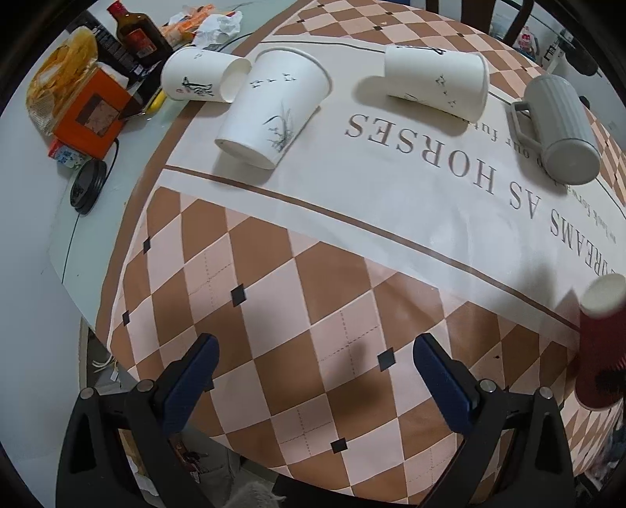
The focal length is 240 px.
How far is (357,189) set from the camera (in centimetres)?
17.0

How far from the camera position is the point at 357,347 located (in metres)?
0.155

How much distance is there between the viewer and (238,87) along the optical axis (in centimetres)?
18.0

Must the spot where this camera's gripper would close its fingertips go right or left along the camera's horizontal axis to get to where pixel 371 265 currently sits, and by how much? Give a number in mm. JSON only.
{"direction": "right", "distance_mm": 39}

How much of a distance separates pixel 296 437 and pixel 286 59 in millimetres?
282

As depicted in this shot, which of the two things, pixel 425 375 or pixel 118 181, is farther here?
pixel 118 181

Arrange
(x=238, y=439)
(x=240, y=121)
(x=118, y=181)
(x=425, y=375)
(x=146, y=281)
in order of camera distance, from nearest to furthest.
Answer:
(x=425, y=375), (x=240, y=121), (x=238, y=439), (x=146, y=281), (x=118, y=181)

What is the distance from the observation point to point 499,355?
137mm

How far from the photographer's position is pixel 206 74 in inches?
6.09

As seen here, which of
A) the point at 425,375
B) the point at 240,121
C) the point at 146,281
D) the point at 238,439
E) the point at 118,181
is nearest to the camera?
the point at 425,375

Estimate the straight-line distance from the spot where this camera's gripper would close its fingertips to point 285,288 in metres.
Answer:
0.046

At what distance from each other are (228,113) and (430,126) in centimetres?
16.6

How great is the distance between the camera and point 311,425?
0.495 feet

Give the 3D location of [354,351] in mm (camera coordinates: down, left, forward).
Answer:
(60, -27, 155)

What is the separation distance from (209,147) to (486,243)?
0.845 feet

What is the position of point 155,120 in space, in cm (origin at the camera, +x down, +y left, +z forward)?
(-18.9, 21.0, 22.2)

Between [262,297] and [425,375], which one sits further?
[262,297]

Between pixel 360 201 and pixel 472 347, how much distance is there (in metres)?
0.138

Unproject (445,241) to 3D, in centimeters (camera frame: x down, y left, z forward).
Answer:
(-1.7, -9.5, 15.6)

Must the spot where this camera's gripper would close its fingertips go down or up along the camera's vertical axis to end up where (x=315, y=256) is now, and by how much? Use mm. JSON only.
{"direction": "up", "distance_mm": 40}

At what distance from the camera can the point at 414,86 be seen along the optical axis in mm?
143

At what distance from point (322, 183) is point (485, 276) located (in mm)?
144

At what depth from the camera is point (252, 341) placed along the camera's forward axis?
0.166 meters

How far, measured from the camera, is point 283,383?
0.519 ft

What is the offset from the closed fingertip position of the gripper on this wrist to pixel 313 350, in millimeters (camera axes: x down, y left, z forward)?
(25, 0, 28)

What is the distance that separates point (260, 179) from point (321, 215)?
0.060 m

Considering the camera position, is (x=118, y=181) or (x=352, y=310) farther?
(x=118, y=181)
